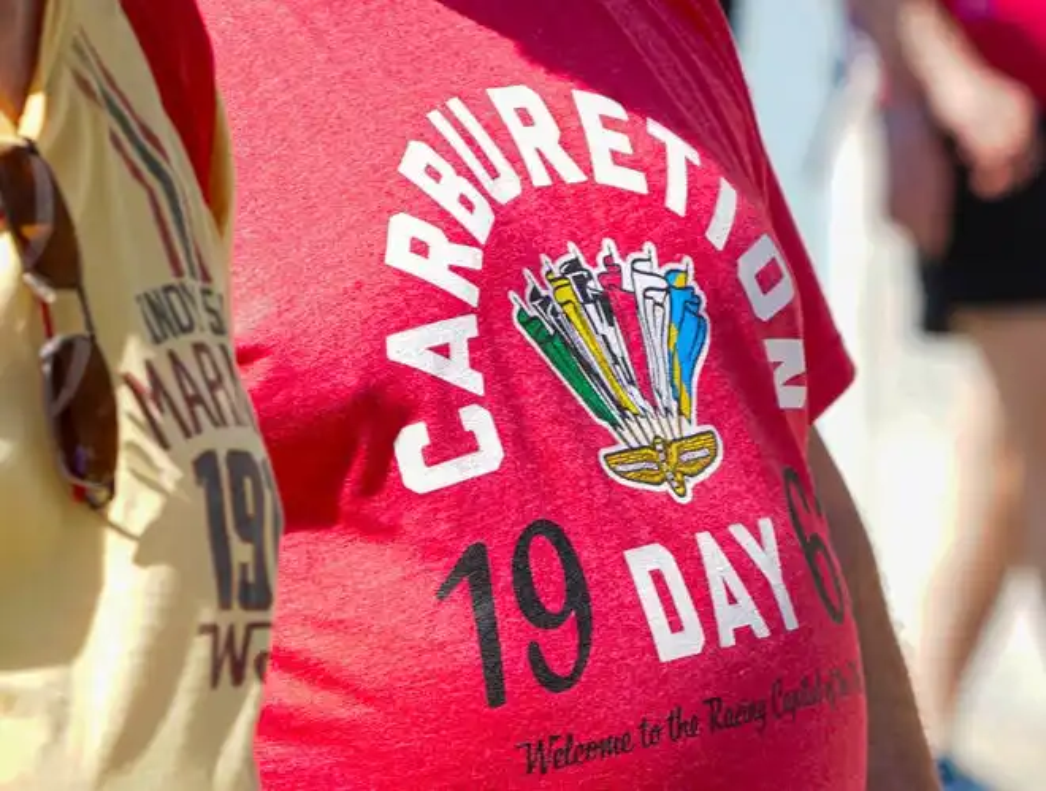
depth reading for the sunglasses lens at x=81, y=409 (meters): 1.27
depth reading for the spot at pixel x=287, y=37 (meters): 1.72
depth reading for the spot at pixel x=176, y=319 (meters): 1.33
